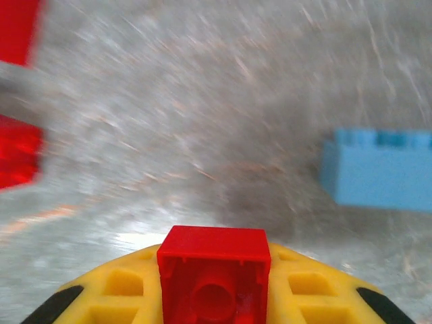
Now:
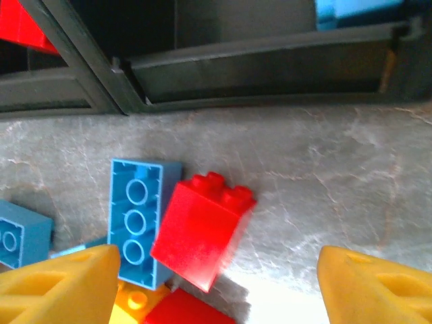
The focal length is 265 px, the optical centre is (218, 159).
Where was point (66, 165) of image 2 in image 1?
out of view
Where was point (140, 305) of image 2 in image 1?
out of view
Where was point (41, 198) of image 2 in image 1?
out of view
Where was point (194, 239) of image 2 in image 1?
out of view
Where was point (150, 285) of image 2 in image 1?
out of view
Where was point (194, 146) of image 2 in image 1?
out of view
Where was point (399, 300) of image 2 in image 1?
on the gripper
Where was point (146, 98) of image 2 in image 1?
out of view
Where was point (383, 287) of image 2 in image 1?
on the gripper
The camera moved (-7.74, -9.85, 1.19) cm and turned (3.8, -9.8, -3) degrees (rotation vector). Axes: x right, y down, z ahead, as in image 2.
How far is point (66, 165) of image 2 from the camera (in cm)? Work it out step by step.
Match in image 1: out of view, so can't triangulate
Estimated depth ≈ 18.3 cm
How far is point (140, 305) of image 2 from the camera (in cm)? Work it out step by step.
Match in image 1: out of view, so can't triangulate
Estimated depth ≈ 13.1 cm
